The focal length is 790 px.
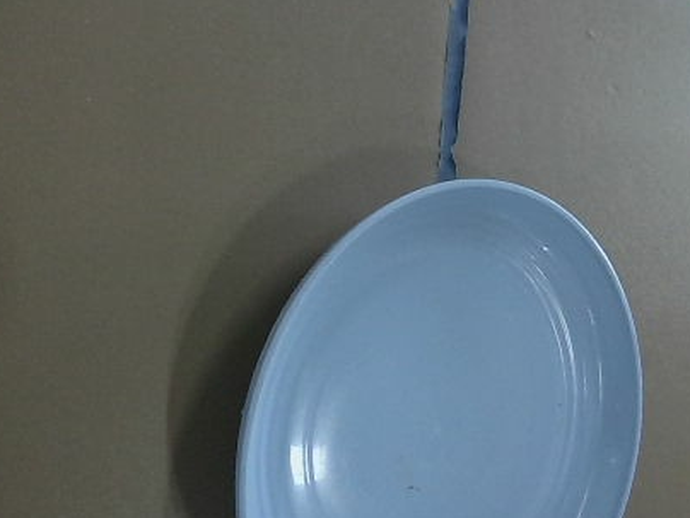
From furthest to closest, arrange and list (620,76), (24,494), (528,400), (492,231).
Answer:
(620,76)
(528,400)
(492,231)
(24,494)

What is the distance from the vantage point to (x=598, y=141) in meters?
0.37

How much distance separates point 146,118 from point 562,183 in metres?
0.20

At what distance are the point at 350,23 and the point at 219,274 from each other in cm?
10.5

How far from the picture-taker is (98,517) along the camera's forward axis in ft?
0.82

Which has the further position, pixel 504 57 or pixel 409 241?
pixel 504 57

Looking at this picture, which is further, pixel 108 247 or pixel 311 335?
pixel 311 335

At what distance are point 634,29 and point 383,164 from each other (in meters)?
0.16

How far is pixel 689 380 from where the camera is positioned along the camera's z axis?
0.42m

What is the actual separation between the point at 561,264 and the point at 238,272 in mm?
145

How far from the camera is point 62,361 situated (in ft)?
0.79

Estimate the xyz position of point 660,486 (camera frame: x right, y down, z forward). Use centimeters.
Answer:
(16.3, 11.8, 41.4)

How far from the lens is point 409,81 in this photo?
309mm

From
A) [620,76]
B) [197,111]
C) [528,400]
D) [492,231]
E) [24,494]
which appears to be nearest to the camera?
[24,494]

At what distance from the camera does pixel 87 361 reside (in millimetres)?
245

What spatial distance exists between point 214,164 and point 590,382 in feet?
0.66

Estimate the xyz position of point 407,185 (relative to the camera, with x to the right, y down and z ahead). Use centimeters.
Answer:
(2.4, -2.9, 31.1)

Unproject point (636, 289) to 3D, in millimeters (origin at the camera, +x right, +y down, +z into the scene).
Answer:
(143, 15, 394)

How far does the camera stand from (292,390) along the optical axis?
274 mm

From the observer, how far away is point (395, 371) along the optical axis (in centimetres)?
30.6

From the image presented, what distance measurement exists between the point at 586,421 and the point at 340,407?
0.13 meters

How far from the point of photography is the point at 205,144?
0.26 meters
